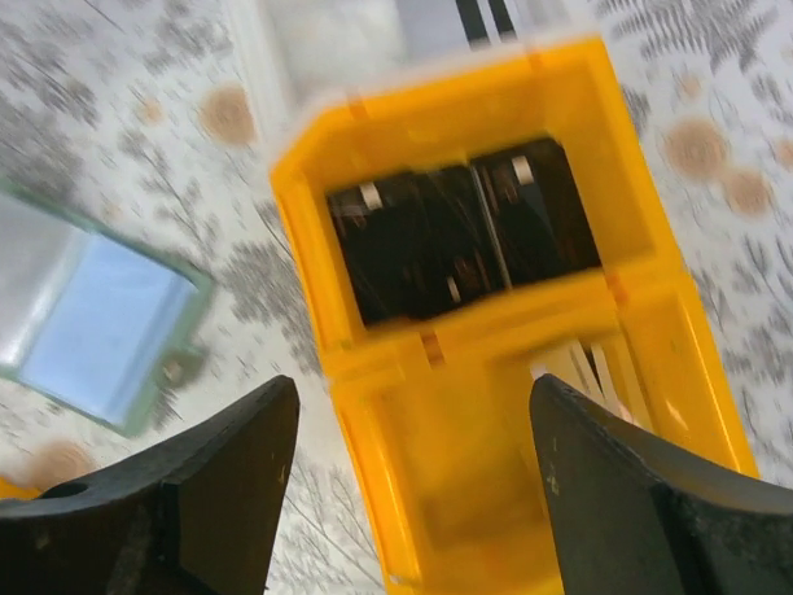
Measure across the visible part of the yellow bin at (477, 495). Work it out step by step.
Physical size ≈ 17.9 cm
Edges: (331, 390), (691, 280)
Apparent size = sqrt((691 - 331)^2 + (390 - 280)^2) = 376 px
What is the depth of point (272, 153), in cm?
31.2
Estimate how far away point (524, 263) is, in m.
0.323
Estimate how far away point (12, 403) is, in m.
0.326
